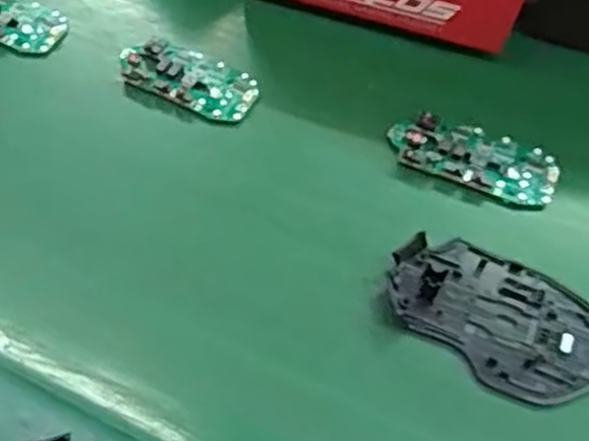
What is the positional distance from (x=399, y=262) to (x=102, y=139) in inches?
8.19

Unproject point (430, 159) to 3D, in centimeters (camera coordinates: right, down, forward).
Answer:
(8.2, -3.9, 49.4)

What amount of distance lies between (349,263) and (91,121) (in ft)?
0.65

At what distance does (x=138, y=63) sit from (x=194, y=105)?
0.171 feet

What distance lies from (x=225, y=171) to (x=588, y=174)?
0.23m

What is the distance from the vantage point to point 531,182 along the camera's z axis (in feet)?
1.63

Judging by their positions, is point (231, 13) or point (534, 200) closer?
point (534, 200)

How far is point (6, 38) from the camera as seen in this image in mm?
524

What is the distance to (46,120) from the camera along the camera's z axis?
0.51 m

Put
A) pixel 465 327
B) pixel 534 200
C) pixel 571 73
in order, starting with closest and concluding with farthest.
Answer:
pixel 465 327 < pixel 534 200 < pixel 571 73

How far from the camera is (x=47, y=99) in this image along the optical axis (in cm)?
51.3

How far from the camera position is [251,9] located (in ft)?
1.84

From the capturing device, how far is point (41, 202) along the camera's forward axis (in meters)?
0.49

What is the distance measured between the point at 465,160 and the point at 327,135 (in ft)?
0.28

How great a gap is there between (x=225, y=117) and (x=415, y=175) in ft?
0.41

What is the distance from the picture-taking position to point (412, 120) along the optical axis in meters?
0.51

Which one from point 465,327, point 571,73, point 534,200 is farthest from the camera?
point 571,73

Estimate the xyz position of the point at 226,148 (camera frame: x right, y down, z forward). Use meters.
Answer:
(-0.045, -0.047, 0.501)

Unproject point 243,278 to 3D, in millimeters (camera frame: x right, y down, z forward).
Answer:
(-32, 35, 470)

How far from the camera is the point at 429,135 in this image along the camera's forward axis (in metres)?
0.50

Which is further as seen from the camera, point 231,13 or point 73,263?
point 231,13

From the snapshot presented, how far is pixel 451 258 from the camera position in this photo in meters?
0.47
